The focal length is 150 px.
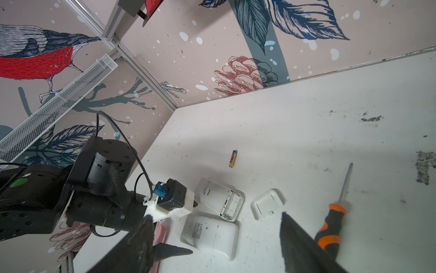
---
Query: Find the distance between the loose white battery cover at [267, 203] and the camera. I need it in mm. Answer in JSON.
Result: {"result_mm": 280}
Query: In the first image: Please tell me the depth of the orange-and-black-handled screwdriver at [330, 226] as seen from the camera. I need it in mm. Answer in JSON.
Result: {"result_mm": 200}
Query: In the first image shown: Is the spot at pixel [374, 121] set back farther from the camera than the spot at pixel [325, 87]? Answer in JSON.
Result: {"result": false}
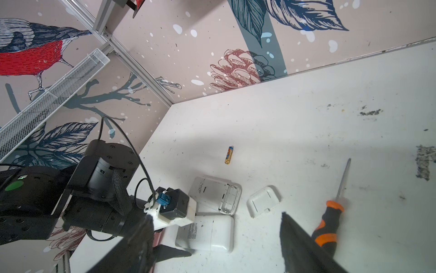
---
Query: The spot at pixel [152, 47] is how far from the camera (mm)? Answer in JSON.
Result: {"result_mm": 627}
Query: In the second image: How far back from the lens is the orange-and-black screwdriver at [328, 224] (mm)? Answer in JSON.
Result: {"result_mm": 194}
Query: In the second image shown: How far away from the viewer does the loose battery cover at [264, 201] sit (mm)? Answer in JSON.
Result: {"result_mm": 272}
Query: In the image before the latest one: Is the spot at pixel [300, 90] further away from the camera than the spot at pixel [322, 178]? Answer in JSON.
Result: {"result": true}
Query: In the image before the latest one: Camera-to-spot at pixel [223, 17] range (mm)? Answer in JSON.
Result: {"result_mm": 430}
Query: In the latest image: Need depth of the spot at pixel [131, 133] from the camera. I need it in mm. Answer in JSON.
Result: {"result_mm": 751}
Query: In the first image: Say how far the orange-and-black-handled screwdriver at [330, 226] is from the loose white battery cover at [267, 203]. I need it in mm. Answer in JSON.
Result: {"result_mm": 99}
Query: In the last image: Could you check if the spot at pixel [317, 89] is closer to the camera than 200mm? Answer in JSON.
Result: {"result": false}
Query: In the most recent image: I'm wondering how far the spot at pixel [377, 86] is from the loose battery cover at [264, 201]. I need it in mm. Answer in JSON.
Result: {"result_mm": 278}
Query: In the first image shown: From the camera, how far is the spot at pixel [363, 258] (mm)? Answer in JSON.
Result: {"result_mm": 182}
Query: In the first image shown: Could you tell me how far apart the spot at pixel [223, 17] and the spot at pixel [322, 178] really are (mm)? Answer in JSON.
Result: {"result_mm": 444}
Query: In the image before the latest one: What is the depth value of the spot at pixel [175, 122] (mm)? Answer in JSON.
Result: {"result_mm": 741}
